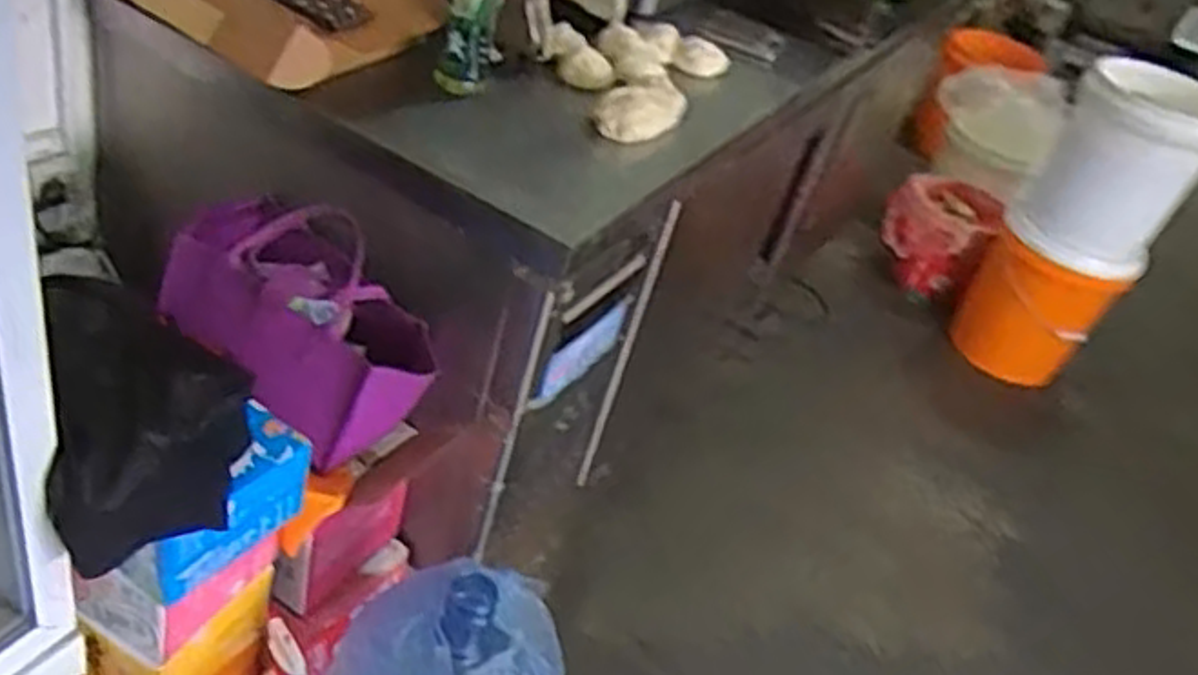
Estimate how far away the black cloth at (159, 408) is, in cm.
108.9
